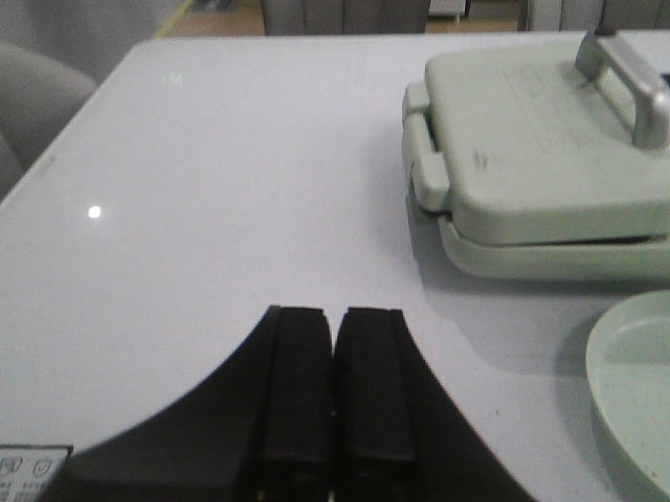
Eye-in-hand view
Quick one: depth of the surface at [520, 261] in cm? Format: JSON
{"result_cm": 36.8}
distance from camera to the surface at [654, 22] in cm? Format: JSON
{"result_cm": 123.2}
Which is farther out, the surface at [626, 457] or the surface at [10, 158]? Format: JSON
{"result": "surface at [10, 158]"}
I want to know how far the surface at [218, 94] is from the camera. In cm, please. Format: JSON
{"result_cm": 72.1}
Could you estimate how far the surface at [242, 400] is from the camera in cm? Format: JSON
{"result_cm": 7.9}
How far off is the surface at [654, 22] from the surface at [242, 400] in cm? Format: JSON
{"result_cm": 148.3}
